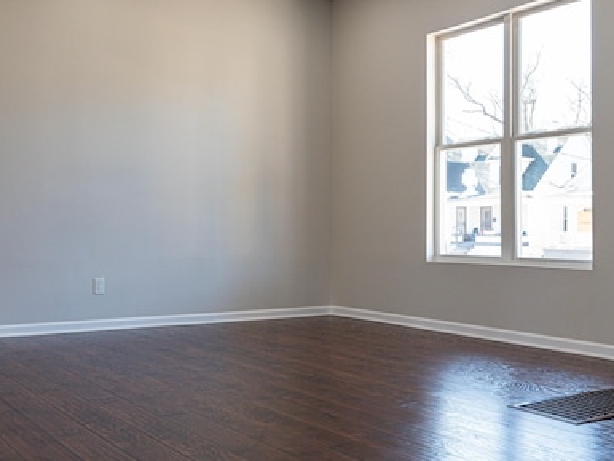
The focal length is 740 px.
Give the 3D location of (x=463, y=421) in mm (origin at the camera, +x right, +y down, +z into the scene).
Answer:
(621, 766, 2994)

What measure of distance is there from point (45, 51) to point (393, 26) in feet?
9.07

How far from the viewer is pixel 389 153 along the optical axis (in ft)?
20.0

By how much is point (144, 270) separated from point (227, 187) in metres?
1.01

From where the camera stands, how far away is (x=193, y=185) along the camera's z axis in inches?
234

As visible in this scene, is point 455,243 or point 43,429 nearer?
point 43,429

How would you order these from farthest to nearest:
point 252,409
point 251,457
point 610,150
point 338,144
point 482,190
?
1. point 338,144
2. point 482,190
3. point 610,150
4. point 252,409
5. point 251,457

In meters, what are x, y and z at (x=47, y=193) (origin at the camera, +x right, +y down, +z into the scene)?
(-1.90, -0.27, 5.24)

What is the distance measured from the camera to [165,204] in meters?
5.80

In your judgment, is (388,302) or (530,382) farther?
(388,302)

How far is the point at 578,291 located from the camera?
4768mm

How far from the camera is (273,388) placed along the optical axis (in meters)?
3.56

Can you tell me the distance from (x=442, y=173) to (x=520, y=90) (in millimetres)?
886

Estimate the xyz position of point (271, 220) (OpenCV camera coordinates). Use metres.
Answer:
(-0.31, -0.08, 6.40)

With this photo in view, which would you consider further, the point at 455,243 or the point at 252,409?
the point at 455,243

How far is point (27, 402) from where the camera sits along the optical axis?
3.14m

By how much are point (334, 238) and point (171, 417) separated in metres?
3.90

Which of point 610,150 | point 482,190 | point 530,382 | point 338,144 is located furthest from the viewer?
point 338,144

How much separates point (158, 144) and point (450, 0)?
2477 millimetres

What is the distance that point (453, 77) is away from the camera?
576 centimetres

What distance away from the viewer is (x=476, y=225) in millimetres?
5530

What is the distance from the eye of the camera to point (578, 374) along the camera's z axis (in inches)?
160

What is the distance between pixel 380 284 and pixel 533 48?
7.20 feet
